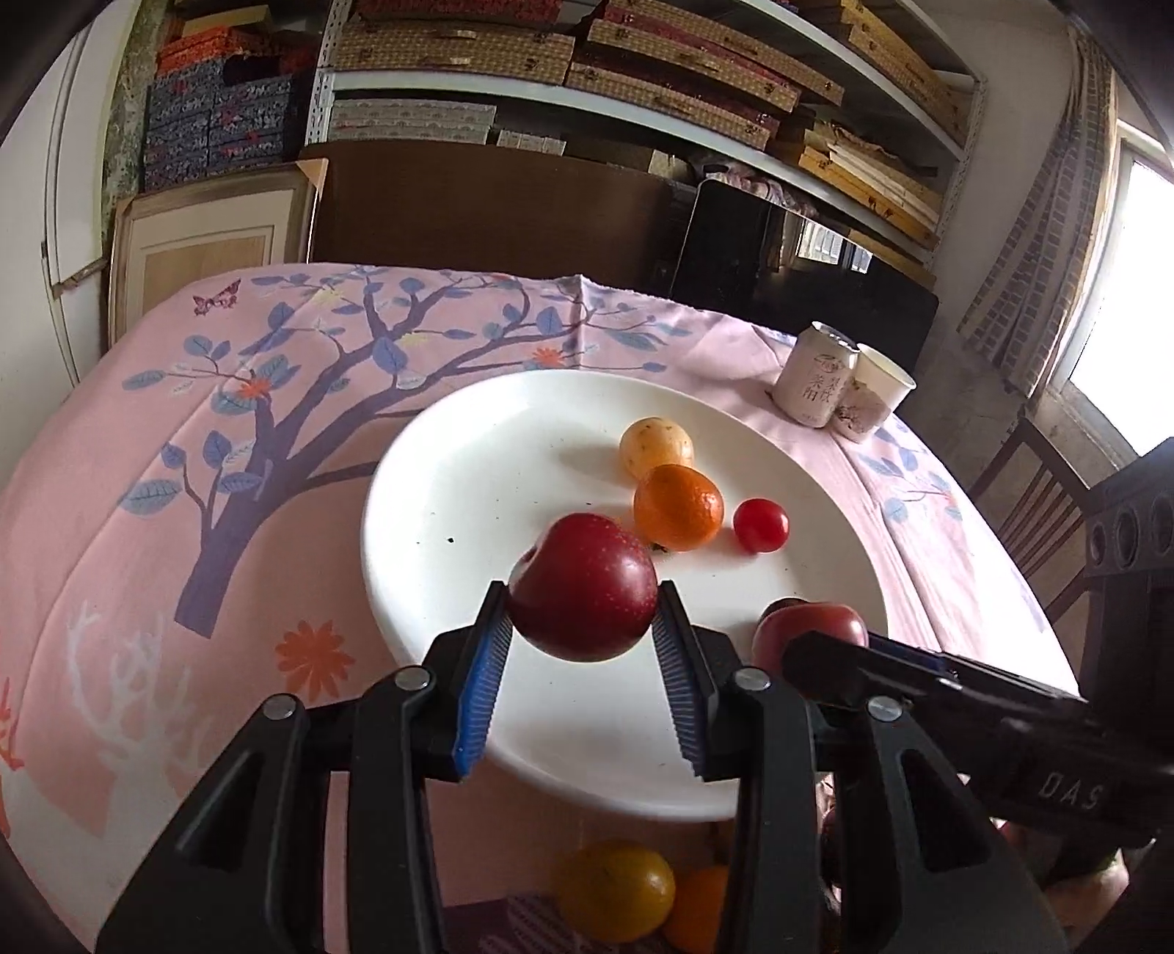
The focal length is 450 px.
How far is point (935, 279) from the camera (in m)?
1.089
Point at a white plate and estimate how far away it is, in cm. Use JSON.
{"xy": [515, 452], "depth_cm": 24.2}
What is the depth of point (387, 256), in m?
0.876
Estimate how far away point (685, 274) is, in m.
0.969
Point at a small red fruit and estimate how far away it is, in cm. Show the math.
Position in the image: (760, 521)
Endpoints: (761, 498), (761, 552)
Span in the image = 552 − 498 = 54 px
Physical span ≈ 2.9 cm
Depth = focal length × physical span ÷ span in the image = 450 × 2.9 ÷ 54 = 24.2 cm
